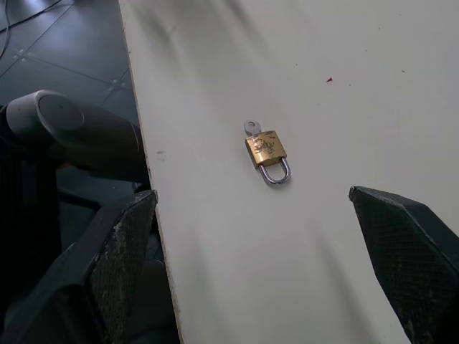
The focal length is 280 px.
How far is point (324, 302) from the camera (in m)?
0.163
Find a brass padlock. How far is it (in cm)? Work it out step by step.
Pixel: (265, 148)
Opposite edges: (251, 157), (281, 145)
Span in the image = √((281 − 251)² + (157 − 145)²) = 32 px
Real span ≈ 2.4 cm
Depth = focal length × real span ÷ span in the image = 280 × 2.4 ÷ 32 = 21.0 cm
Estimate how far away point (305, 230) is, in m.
0.185
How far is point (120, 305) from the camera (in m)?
0.070
